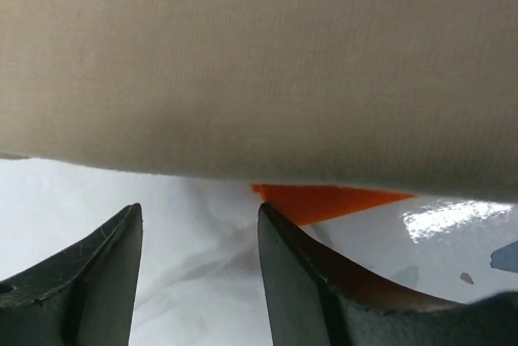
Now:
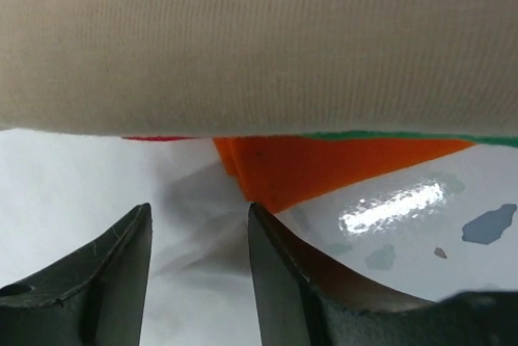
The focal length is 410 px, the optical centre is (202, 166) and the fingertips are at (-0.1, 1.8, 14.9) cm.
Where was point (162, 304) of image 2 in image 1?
[190, 308]
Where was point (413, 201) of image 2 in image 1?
[439, 224]
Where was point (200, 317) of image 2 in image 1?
[225, 321]
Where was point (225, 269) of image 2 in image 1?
[249, 277]
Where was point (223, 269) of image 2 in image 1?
[247, 276]
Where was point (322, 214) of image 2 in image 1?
[345, 232]
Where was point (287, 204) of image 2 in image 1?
[308, 220]
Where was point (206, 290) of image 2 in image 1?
[230, 295]
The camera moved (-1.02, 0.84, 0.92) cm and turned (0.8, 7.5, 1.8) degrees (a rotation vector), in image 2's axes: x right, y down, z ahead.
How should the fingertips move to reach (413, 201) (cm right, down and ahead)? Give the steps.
Match in image 1: (439, 224)
Lens distortion: small
Corrected for the turn = (439, 224) rotated by (-0.8, -7.5, -1.8) degrees = (374, 220)
Parallax in x = 374 − 413 = -39 px
Pixels from centre = 374 − 202 = 172 px
Depth = (focal length × move right − pixels from centre × move ahead) / parallax = (410 × (-1.02) − 172 × 0.92) / (-39) = (-418.2 − 158.24) / (-39) = -576.44 / (-39) = 14.8 cm
Right of the camera = (x − centre x) × depth / focal length = (413 − 202) × 14.8 / 410 = 7.6 cm
Down from the camera = (y − centre y) × depth / focal length = (201 − 166) × 14.8 / 410 = 1.3 cm
Offset = (right, down, depth) − fingertips = (7.6, 1.3, 14.8) − (-0.1, 1.8, 14.9) = (7.7, -0.5, -0.1) cm
If I closed now, would that point be between the fingertips? no
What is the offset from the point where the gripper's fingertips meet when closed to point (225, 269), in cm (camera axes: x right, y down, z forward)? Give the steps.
Match in image 1: (249, 277)
Lens distortion: small
Corrected for the turn = (249, 277) rotated by (-0.8, -7.5, -1.8) degrees = (199, 282)
Parallax in x = 199 − 225 = -26 px
Pixels from centre = 199 − 202 = -3 px
Depth = (focal length × move right − pixels from centre × move ahead) / parallax = (410 × (-1.02) − (-3) × 0.92) / (-26) = (-418.2 − (-2.76)) / (-26) = -415.44 / (-26) = 16.0 cm
Right of the camera = (x − centre x) × depth / focal length = (225 − 202) × 16.0 / 410 = 0.9 cm
Down from the camera = (y − centre y) × depth / focal length = (269 − 166) × 16.0 / 410 = 4.0 cm
Offset = (right, down, depth) − fingertips = (0.9, 4.0, 16.0) − (-0.1, 1.8, 14.9) = (1.0, 2.2, 1.1) cm
If I closed now, would that point be between the fingertips? no
